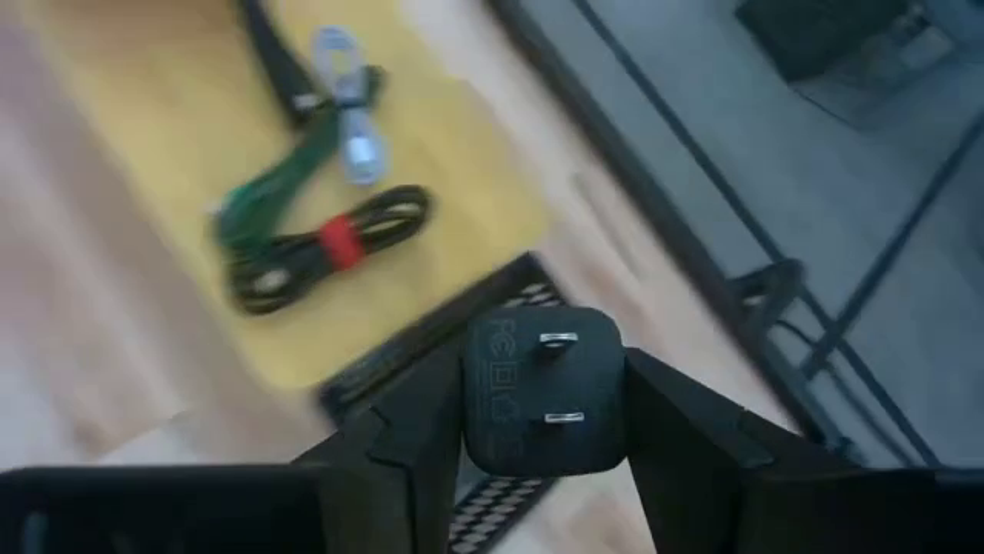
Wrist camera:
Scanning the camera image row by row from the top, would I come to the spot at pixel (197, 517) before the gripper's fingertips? No.
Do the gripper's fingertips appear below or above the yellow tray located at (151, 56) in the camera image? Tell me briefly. In the camera image, the gripper's fingertips are below the yellow tray located at (151, 56).
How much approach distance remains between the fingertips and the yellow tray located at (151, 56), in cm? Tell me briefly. 24.4 centimetres ahead.
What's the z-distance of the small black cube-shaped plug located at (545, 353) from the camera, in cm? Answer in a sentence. The depth is 9.2 centimetres.
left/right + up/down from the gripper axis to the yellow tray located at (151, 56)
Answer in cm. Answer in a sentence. You'd move 22.6 centimetres to the left and 7.9 centimetres up.
